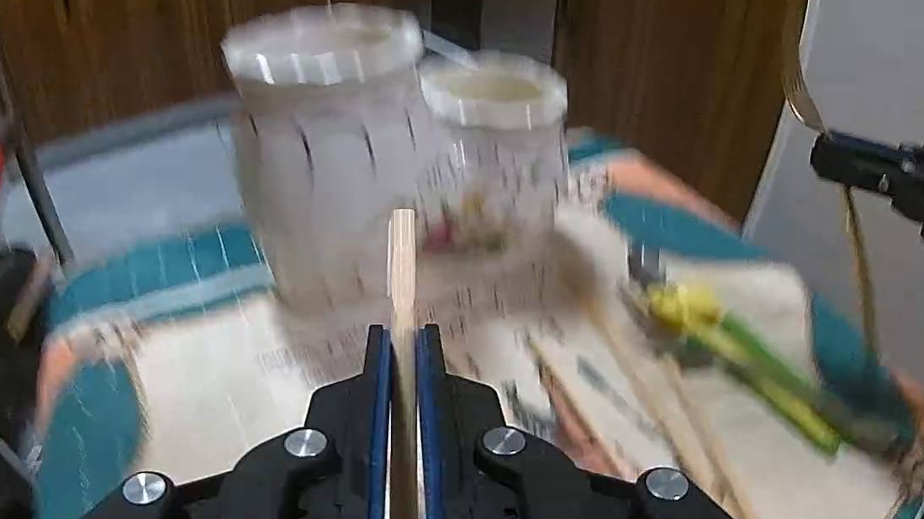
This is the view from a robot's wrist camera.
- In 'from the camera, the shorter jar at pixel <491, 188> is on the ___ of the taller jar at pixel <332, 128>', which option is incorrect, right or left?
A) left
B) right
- A) left
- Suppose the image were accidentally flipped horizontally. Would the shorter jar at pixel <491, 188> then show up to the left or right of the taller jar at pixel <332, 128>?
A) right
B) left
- B) left
